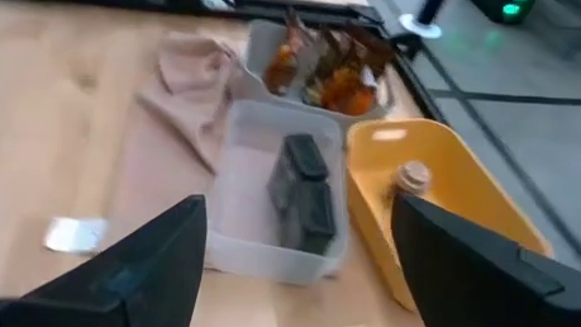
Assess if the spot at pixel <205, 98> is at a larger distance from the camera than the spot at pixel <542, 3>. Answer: No
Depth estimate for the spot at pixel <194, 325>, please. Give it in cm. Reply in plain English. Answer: The depth is 35 cm.
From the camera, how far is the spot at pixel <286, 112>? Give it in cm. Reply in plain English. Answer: Its depth is about 46 cm.
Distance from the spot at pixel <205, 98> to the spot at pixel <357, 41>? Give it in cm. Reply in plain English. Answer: About 20 cm, straight-line.
